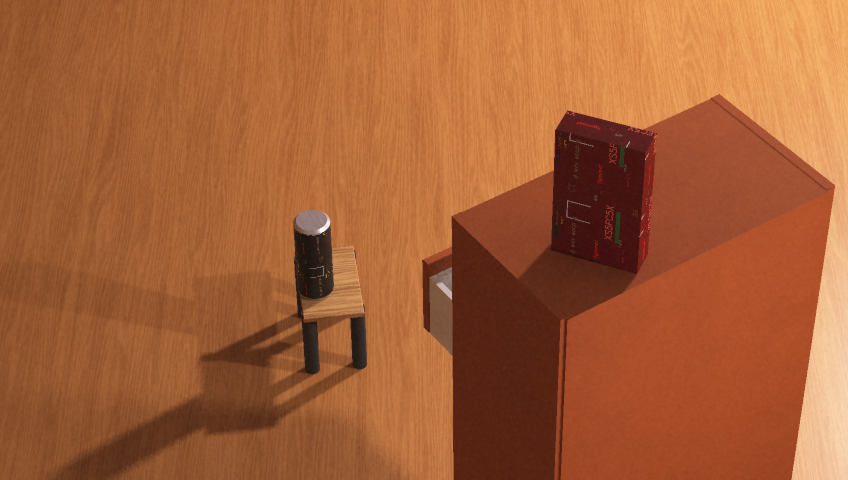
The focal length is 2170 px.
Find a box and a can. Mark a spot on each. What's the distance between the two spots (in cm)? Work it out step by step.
Box: at (602, 191), depth ≈ 232.0 cm
Can: at (313, 254), depth ≈ 308.9 cm
Difference in the image plane ≈ 35.6 cm
Depth difference = 308.9 − 232.0 = 76.9 cm
Straight-line distance = √(difference in the image plane² + depth difference²) = √(35.6² + 76.9²) = 84.7 cm
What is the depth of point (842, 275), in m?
3.349
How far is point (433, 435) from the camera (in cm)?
311.0
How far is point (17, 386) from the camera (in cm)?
319.5
